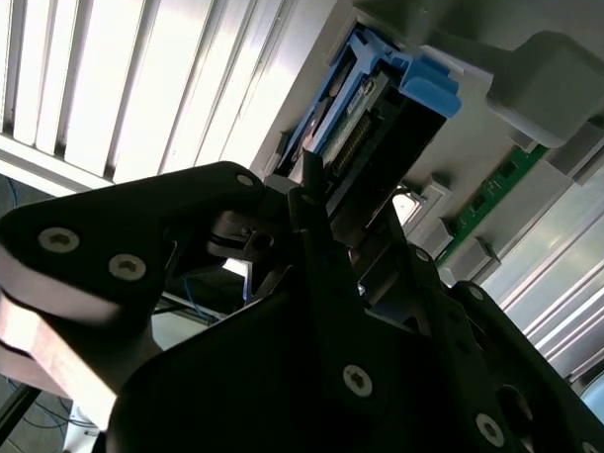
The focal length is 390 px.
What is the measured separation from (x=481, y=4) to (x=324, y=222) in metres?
0.204

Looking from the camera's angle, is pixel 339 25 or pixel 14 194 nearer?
pixel 339 25

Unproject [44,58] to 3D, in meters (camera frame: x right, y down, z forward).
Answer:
(-0.178, -0.116, 0.267)

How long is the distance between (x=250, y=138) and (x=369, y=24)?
11.1 centimetres

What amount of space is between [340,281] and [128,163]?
0.268 meters

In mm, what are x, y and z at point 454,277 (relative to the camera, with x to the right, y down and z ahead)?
(122, 41, 313)

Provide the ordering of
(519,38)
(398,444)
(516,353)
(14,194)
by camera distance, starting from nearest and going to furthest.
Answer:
(398,444) < (516,353) < (519,38) < (14,194)

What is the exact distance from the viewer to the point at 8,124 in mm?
298

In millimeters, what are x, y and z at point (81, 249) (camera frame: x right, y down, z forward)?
(-39, 4, 69)

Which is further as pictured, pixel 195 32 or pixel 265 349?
pixel 195 32

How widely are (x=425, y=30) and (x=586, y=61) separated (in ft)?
0.457

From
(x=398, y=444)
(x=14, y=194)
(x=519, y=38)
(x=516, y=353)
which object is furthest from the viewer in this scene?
(x=14, y=194)

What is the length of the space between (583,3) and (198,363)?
0.286 metres

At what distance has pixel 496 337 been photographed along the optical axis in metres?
0.106

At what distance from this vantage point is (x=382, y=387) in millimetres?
67

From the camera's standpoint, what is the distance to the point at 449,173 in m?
0.282

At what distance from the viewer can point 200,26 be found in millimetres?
250

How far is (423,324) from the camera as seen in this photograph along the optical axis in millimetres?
94

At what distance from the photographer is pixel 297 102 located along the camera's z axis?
0.874 feet

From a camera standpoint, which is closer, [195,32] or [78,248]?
[78,248]

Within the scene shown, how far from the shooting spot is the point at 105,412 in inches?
2.45

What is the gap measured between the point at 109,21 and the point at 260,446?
282 mm

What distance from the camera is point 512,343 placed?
10.3 cm
